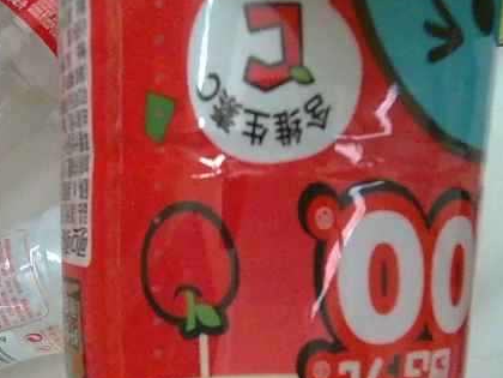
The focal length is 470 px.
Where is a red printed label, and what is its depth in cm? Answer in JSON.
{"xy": [265, 234], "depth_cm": 5.7}
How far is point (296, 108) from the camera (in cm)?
5.6
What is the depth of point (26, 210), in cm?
22.6
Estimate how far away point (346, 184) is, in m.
0.06
